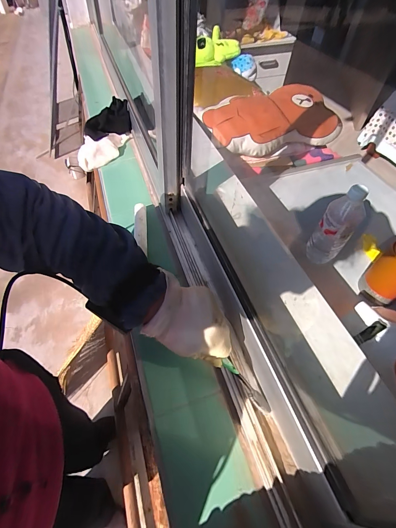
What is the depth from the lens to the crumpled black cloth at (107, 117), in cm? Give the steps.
Edge pixels: (84, 127), (131, 127)
Physical size across the view ≈ 13.8 cm
Size in the image = 131 - 84 = 47 px
Focal length ≈ 280 px
Distance from the camera = focal length × physical size / size in the image = 280 × 13.8 / 47 = 82.2 cm
